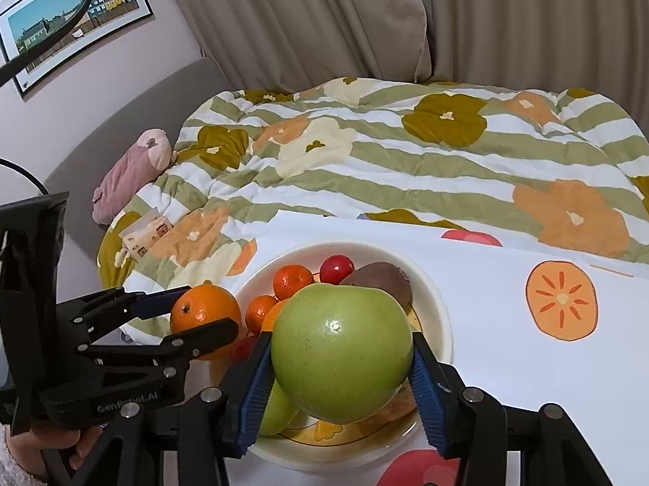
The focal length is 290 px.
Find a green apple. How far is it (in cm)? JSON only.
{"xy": [341, 353], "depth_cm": 8.8}
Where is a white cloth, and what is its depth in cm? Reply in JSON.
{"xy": [549, 367], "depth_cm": 17.3}
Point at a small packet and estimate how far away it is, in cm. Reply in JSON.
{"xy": [147, 233], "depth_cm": 68.1}
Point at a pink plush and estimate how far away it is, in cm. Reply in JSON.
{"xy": [133, 170], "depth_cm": 76.0}
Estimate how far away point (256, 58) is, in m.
1.117
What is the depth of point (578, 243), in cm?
39.5
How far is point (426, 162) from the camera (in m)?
0.647
